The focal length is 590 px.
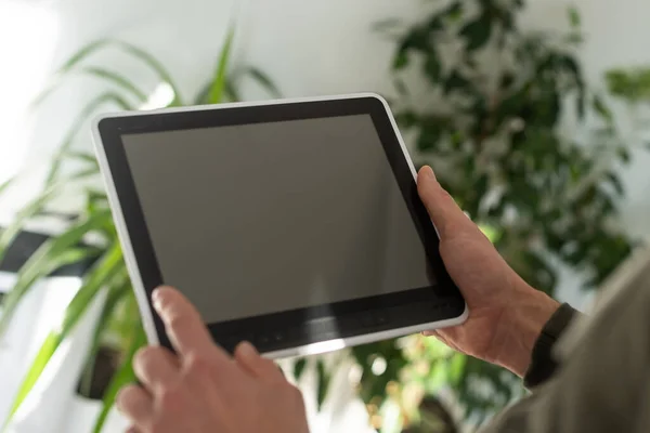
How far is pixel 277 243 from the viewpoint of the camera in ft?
1.99

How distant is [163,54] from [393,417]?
841mm

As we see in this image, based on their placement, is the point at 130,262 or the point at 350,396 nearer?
the point at 130,262

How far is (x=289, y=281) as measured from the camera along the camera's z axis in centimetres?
59

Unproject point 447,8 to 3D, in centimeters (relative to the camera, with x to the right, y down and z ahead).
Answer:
(26, -44, 124)

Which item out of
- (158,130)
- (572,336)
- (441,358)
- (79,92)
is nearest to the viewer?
(572,336)

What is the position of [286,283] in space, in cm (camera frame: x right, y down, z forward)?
(-4, 7, 59)

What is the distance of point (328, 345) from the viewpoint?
57cm

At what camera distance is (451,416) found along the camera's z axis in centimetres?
146

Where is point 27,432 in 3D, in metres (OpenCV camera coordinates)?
(-0.51, 0.37, 1.01)

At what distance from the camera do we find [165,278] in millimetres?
541

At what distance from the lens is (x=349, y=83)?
1.26 meters

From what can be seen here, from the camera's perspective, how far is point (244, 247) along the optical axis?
59cm

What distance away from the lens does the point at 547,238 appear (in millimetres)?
1286

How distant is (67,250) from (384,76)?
74 centimetres

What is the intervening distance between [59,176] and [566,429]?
937 mm

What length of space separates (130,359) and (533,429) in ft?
2.25

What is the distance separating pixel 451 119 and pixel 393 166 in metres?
0.66

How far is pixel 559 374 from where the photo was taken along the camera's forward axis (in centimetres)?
31

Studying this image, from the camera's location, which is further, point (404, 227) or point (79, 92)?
point (79, 92)

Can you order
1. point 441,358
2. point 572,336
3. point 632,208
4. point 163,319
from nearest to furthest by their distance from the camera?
point 572,336, point 163,319, point 441,358, point 632,208

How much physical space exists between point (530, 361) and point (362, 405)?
2.08 ft

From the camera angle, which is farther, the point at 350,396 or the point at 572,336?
the point at 350,396
